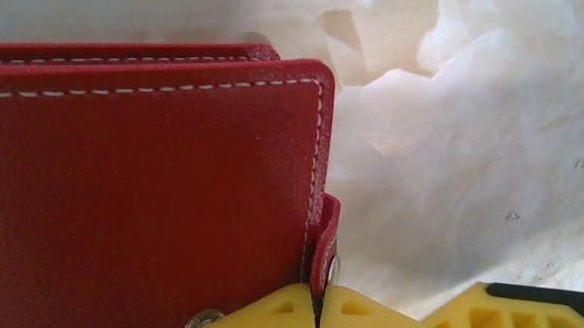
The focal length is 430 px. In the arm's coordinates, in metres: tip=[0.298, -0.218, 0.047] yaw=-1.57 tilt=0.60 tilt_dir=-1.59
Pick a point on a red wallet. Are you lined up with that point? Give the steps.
Red wallet: pixel (148, 178)
Spot straight below the gripper: (249, 230)
Gap right in the picture ≈ -0.028 m
Gap up in the picture ≈ 0.038 m
Picture right, in the arm's axes = (cos(yaw), sin(yaw)) = (cos(-1.57), sin(-1.57)) = (0.001, -1.000)
Picture up, in the arm's axes = (-sin(yaw), cos(yaw)) = (1.000, 0.001)
Move = gap right × picture right + gap up × picture up = -0.028 × (0.001, -1.000) + 0.038 × (1.000, 0.001) = (0.038, 0.028) m
New position = tip + move = (0.298, -0.218) + (0.038, 0.028) = (0.336, -0.190) m
Distance to move = √(0.038² + 0.028²) = 0.047 m
Lined up (within 0.02 m)? 0.047 ≥ 0.02, so no
